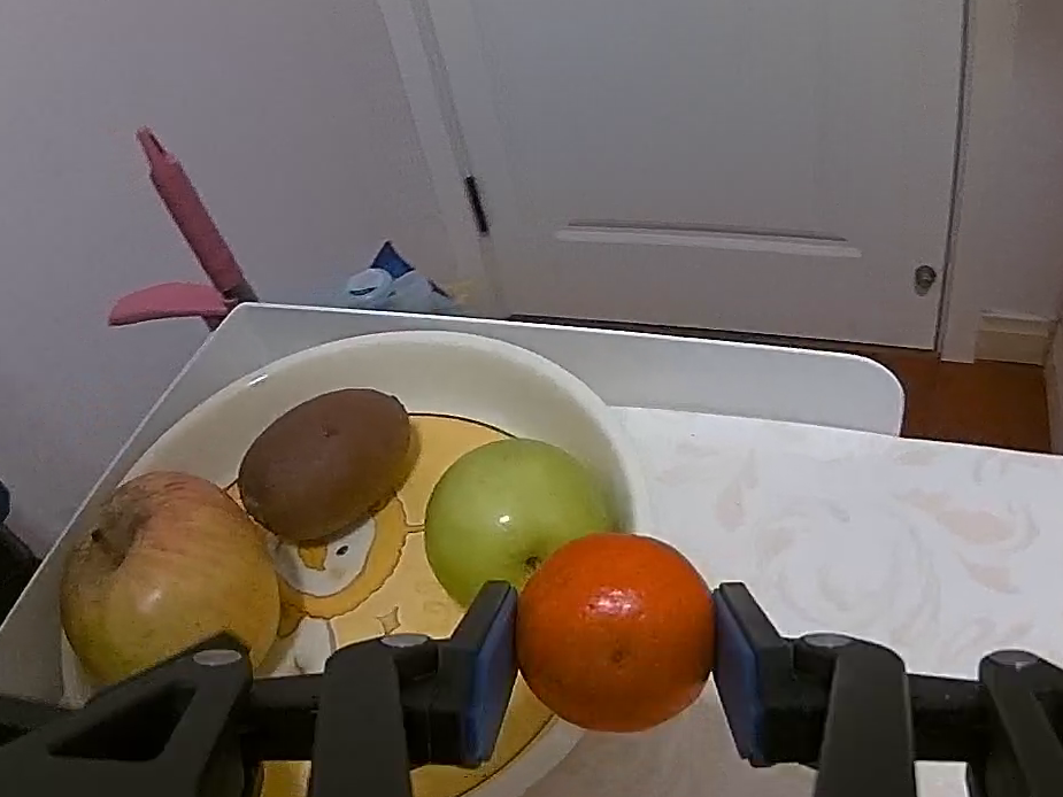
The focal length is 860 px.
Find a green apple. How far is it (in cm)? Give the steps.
Location: (518, 515)
Opposite edges: (428, 562), (584, 464)
Apparent size = √((584 − 428)² + (562 − 464)²) = 184 px
Physical size ≈ 5.2 cm
Distance = focal length × physical size / apparent size = 860 × 5.2 / 184 = 24.3 cm
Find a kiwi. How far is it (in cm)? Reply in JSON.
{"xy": [325, 461], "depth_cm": 27.1}
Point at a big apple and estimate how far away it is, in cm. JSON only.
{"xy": [170, 577], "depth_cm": 21.1}
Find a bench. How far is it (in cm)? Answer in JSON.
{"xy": [999, 532], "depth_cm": 25.7}
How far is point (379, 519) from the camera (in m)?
0.293
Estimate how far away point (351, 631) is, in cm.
26.1
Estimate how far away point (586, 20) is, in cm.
110.5
